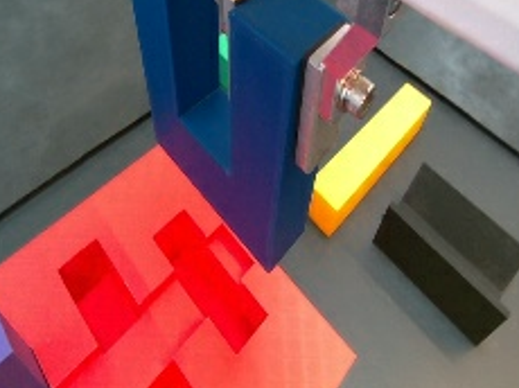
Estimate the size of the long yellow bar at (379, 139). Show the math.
Actual size ≈ 20.0 cm
Edge pixels: (312, 219), (418, 93)
Size in the image = √((418 − 312)² + (219 − 93)²) = 165 px
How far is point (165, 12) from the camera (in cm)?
15.7
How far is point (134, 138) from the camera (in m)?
0.42
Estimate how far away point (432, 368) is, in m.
0.32
